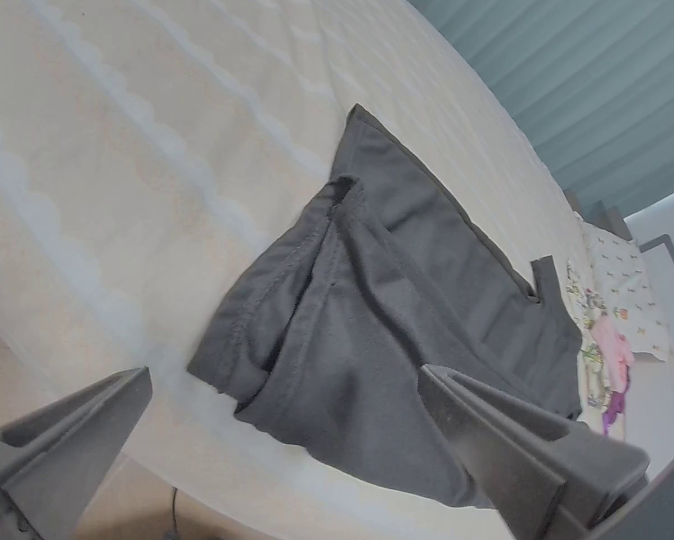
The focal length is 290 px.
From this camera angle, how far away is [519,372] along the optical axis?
0.932 feet

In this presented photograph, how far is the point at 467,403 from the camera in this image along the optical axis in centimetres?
7.5

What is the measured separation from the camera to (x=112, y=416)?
6.4 cm

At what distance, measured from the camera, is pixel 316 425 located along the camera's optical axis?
0.436 ft

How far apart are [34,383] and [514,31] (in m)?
1.829

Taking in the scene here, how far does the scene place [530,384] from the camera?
11.65 inches

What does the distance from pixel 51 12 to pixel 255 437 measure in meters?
0.295

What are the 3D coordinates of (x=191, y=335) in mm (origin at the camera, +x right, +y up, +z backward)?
(-63, -30, -117)

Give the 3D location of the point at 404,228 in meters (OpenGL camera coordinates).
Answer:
(0.052, 0.031, -0.225)

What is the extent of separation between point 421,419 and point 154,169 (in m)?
0.212

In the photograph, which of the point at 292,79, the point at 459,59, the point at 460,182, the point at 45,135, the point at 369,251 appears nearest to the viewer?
the point at 45,135

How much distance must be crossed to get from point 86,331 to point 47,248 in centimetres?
4.0

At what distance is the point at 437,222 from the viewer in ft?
0.884

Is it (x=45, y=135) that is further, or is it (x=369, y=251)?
(x=369, y=251)

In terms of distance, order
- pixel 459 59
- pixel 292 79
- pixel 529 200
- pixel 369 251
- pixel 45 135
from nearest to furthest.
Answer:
pixel 45 135 → pixel 369 251 → pixel 292 79 → pixel 529 200 → pixel 459 59

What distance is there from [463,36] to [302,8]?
1.383 metres

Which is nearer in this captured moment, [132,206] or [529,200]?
[132,206]

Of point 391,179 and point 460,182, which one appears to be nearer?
point 391,179

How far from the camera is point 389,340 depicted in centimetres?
17.8

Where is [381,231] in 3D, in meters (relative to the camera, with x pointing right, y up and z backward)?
(0.031, 0.026, -0.201)

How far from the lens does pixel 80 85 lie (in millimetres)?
102

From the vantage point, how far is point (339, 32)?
0.322m

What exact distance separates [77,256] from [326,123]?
20.5 cm
